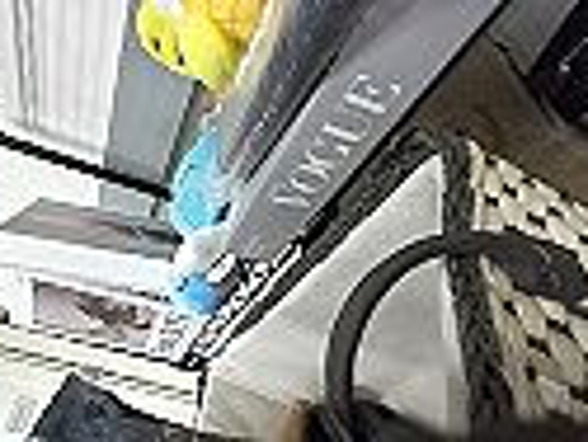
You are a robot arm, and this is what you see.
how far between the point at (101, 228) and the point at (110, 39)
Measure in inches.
12 in
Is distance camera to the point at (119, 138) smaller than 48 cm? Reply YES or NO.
NO
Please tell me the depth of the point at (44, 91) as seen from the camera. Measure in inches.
28 in
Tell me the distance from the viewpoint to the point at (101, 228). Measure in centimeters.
51 cm
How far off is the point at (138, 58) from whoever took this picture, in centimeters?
60 cm
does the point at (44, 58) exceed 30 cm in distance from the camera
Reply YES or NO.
YES
